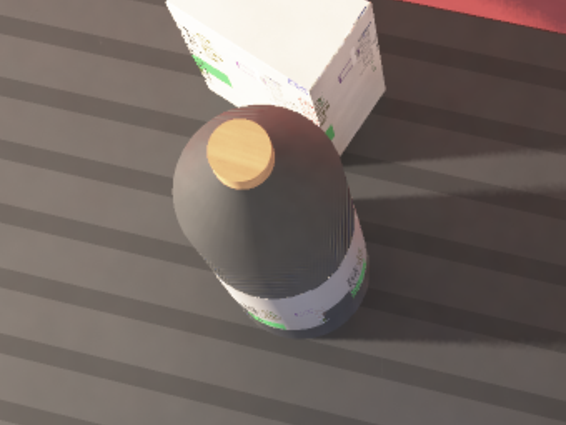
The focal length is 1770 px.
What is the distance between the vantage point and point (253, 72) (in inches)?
39.76

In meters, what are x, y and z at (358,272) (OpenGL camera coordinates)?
(0.045, -0.035, -1.042)

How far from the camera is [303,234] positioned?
0.873 meters

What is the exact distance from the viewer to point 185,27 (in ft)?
3.329

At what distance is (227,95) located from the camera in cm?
113.5

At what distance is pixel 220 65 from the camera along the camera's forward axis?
1.055 metres

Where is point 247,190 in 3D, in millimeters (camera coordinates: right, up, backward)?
(-17, 10, -833)

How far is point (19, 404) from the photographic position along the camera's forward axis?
112.2 cm

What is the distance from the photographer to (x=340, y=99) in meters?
1.041

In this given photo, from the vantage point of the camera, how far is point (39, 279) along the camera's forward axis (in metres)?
1.138

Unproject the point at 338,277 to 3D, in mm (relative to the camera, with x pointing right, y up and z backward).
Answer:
(31, -36, -983)

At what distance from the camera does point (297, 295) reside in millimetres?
961
